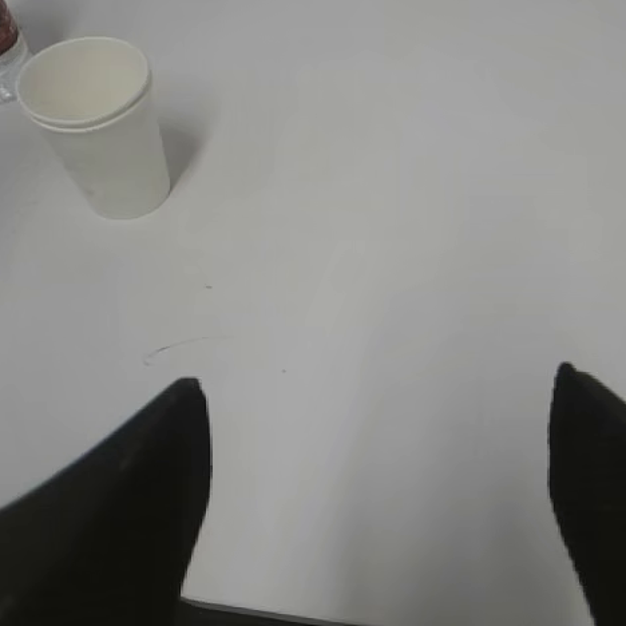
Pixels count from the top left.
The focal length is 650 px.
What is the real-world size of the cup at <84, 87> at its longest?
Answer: Approx. 102 mm.
